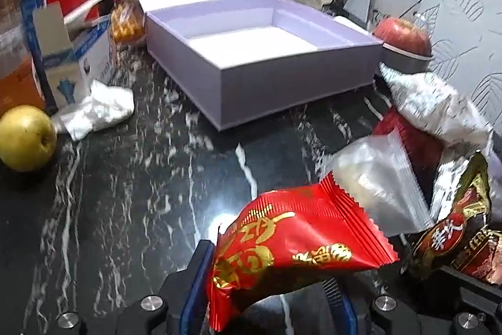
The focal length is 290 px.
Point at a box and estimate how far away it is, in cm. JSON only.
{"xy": [278, 40], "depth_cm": 40.1}
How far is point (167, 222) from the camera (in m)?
0.18
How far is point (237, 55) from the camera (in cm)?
34.8
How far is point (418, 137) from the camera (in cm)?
18.5
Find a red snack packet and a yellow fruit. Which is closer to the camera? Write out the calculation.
Red snack packet: at (296, 237), depth: about 8.6 cm
Yellow fruit: at (25, 133), depth: about 16.2 cm
Compare the depths: 8.6 < 16.2
Closer: red snack packet
